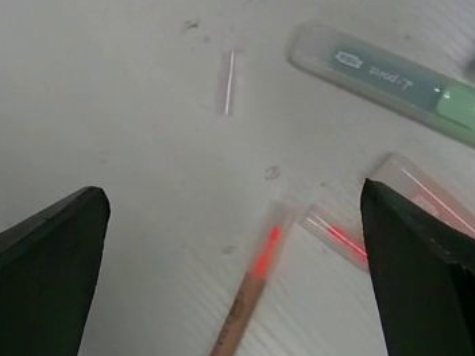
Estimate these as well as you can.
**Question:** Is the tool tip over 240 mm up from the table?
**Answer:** No.

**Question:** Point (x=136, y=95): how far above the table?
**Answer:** 0 mm.

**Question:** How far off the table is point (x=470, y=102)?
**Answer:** 16 mm.

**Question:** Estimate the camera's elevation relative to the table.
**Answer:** 269 mm.

